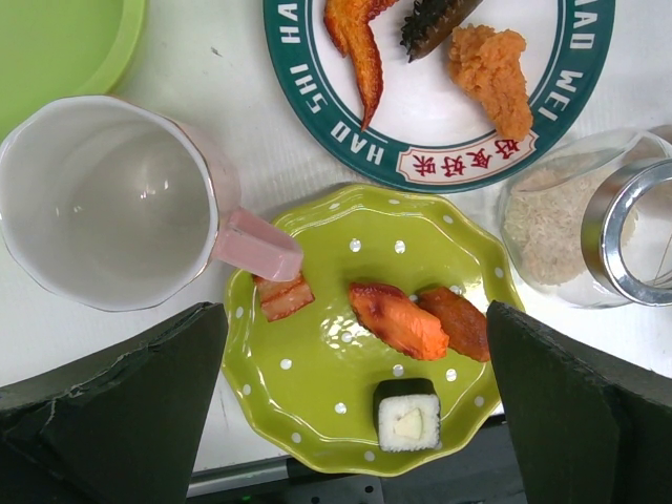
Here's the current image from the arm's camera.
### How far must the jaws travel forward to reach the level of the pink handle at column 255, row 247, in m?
0.045 meters

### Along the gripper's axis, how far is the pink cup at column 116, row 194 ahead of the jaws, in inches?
4.0 inches

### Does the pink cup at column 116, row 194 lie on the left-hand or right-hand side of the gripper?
left

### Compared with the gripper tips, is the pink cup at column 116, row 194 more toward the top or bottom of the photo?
top

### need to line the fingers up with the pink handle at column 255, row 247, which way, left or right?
left

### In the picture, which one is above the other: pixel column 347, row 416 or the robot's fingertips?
the robot's fingertips

